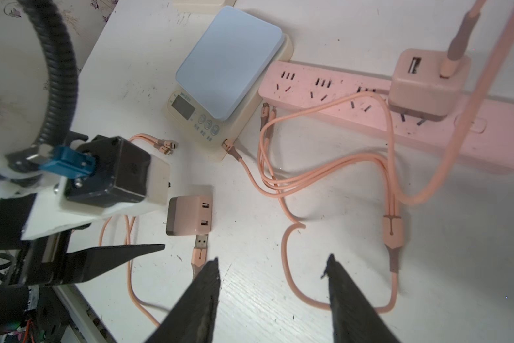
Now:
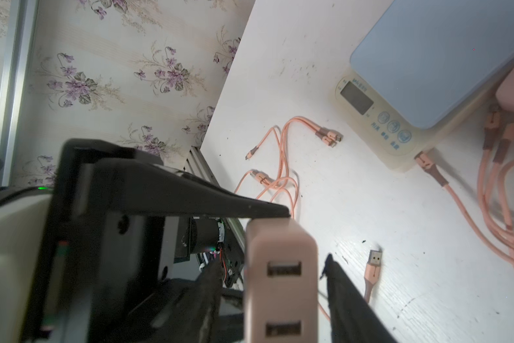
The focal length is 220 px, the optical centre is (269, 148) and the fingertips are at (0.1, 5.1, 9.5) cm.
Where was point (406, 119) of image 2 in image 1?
[212, 115]
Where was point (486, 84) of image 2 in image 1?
[253, 88]
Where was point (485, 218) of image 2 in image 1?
[261, 176]
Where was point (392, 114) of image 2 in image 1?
[207, 115]
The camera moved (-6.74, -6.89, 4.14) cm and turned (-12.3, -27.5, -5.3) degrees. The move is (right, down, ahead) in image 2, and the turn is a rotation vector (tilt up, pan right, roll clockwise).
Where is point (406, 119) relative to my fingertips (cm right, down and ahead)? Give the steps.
Same point in image 1: (212, 115)
Lens distortion: small
With the camera's turn undone = (212, 115) rotated by (12.3, 27.5, 5.3) degrees = (326, 63)
Parallax in x = 326 - 406 = -80 px
Pixels from centre = 326 - 269 = 57 px
Depth = (focal length × move right - pixels from centre × move ahead) / parallax = (220 × (-6.74) - 57 × 4.14) / (-80) = (-1482.8 - 235.98) / (-80) = -1718.78 / (-80) = 21.5 cm
Right of the camera ≈ 13.3 cm
Down from the camera ≈ -2.6 cm
From the fingertips = (right, down, depth) - fingertips = (13.3, -2.6, 21.5) - (0.1, 5.1, 9.5) = (13.2, -7.7, 12.0) cm
If I closed now, would that point be between the fingertips? no
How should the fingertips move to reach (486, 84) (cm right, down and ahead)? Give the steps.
Same point in image 1: (253, 88)
Lens distortion: small
With the camera's turn undone = (253, 88) rotated by (12.3, 27.5, 5.3) degrees = (378, 27)
Parallax in x = 378 - 486 = -108 px
Pixels from centre = 378 - 269 = 109 px
Depth = (focal length × move right - pixels from centre × move ahead) / parallax = (220 × (-6.74) - 109 × 4.14) / (-108) = (-1482.8 - 451.26) / (-108) = -1934.06 / (-108) = 17.9 cm
Right of the camera ≈ 17.7 cm
Down from the camera ≈ -4.8 cm
From the fingertips = (right, down, depth) - fingertips = (17.7, -4.8, 17.9) - (0.1, 5.1, 9.5) = (17.6, -9.9, 8.4) cm
If I closed now, would that point be between the fingertips? no
